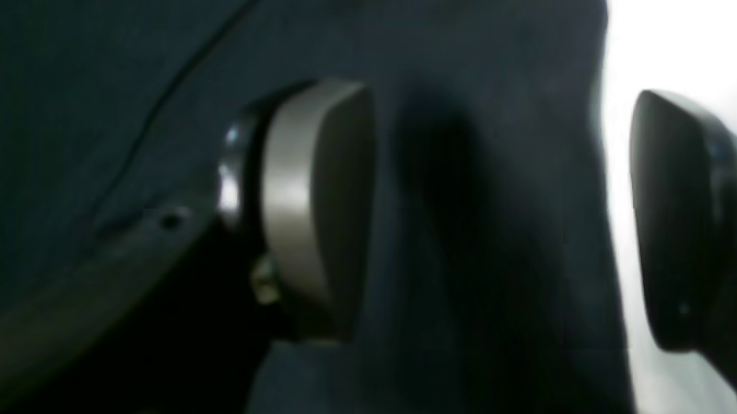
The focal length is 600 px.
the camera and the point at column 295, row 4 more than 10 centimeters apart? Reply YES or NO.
YES
